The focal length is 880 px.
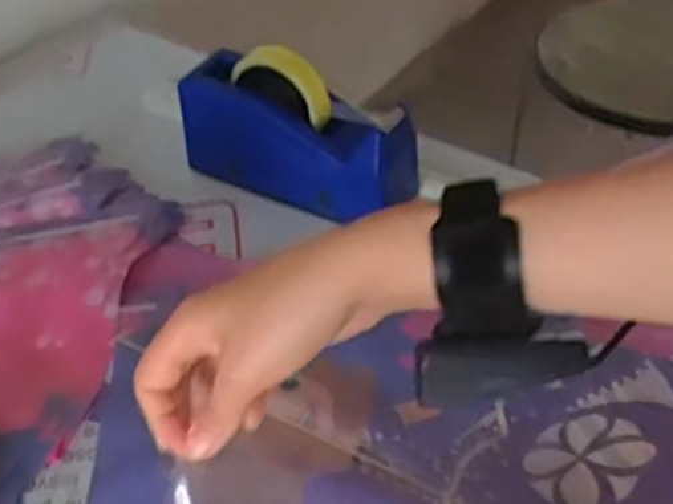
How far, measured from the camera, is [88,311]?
2.182 ft

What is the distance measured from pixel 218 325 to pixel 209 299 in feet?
0.046

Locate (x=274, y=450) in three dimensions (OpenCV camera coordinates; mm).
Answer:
(-40, 128, 562)

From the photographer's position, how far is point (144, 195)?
0.778 metres

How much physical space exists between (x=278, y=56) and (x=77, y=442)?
0.343m

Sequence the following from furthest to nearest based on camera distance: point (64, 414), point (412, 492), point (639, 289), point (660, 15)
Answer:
point (660, 15)
point (64, 414)
point (412, 492)
point (639, 289)

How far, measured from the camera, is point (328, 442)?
1.890 ft

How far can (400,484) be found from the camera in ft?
1.805

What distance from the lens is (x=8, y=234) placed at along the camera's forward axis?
2.362 feet

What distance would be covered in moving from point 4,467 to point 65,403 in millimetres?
63

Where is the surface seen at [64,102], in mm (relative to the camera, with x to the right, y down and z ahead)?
(-292, -160, 929)

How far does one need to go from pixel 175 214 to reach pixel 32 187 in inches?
4.92

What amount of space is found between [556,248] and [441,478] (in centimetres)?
25.3

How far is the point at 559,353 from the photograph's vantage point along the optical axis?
37.6 centimetres

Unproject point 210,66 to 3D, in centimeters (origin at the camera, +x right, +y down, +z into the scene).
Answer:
(-10.8, -15.9, 74.7)

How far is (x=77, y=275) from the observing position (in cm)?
68.0

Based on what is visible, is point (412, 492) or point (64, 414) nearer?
point (412, 492)

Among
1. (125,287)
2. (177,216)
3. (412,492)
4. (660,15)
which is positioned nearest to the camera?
(412,492)

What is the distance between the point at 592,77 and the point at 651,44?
107mm

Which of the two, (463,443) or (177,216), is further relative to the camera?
(177,216)

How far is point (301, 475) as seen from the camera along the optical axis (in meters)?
0.548

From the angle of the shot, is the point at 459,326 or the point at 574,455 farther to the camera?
the point at 574,455

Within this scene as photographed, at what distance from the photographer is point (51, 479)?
0.564 m
